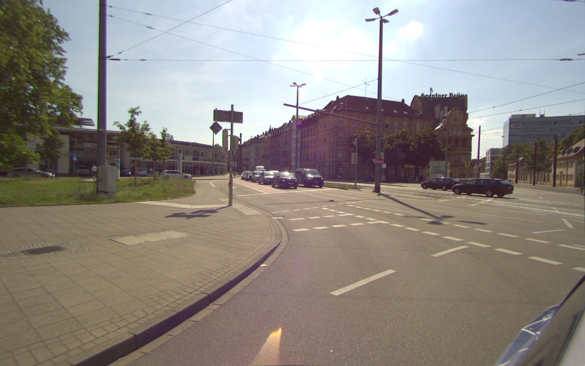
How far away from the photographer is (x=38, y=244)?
582cm

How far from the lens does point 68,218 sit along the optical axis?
27.9 feet

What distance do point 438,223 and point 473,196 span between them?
607 inches

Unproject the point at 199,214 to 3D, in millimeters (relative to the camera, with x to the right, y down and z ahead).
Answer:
(-3067, 1168, 10356)

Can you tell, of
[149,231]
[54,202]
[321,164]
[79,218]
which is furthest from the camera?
[321,164]

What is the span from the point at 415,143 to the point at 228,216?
6220 centimetres

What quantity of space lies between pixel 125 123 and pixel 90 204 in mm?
11094

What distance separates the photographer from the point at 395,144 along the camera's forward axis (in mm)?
61584

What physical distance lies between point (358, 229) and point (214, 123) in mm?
8449

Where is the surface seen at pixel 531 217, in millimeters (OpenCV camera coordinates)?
(9156, 1359, 11380)

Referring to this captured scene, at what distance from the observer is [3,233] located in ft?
21.3

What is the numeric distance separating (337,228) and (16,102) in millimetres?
28717

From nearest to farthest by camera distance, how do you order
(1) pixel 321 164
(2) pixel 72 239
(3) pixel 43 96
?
(2) pixel 72 239 < (3) pixel 43 96 < (1) pixel 321 164

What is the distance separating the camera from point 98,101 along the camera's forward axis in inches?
558

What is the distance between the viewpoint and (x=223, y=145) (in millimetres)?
14023

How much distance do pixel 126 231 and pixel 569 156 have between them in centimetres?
10563

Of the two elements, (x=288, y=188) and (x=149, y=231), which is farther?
(x=288, y=188)

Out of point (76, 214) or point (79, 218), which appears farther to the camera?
point (76, 214)

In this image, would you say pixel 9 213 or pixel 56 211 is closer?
pixel 9 213

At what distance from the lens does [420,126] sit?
75.4 metres

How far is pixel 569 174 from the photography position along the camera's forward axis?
79.2 m

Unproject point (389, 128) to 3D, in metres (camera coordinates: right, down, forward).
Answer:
(24.06, -11.70, 72.20)

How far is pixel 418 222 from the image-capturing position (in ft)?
31.4
